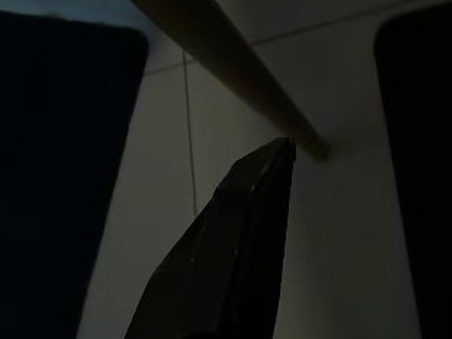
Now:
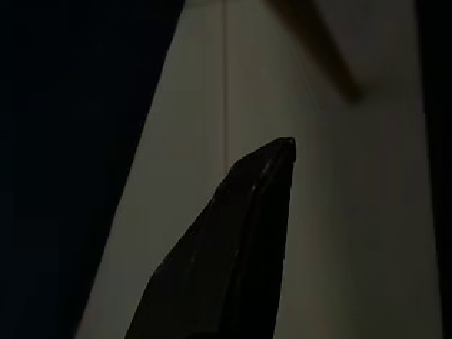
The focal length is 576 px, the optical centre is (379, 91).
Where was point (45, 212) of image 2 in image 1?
[14, 296]
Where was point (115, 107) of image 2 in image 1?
[80, 181]
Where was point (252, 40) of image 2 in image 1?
[215, 103]
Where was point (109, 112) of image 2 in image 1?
[75, 186]
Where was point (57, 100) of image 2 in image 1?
[21, 178]
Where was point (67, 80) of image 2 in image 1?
[30, 157]
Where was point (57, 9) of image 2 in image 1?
[16, 85]
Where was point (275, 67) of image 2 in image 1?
[240, 129]
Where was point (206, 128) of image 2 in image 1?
[175, 195]
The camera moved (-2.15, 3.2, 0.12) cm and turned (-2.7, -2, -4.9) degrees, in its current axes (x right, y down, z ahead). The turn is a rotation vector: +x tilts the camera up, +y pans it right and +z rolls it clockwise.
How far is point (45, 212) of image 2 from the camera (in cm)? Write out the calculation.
In image 1: (14, 296)
Lens distortion: too large to triangulate
Depth by eye ≈ 86.6 cm
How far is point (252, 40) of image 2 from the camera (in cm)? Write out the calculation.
In image 1: (215, 103)
Lens distortion: small
Corrected for the turn = (215, 103) rotated by (2.7, 2, 4.9) degrees = (237, 63)
Parallax in y = 63 − 40 = 23 px
Pixels from centre = 63 − 91 = -28 px
Depth = (focal length × move down − pixels from centre × move ahead) / parallax = (576 × 3.2 − (-28) × 0.12) / 23 = (1843.2 − (-3.36)) / 23 = 1846.56 / 23 = 80.3 cm
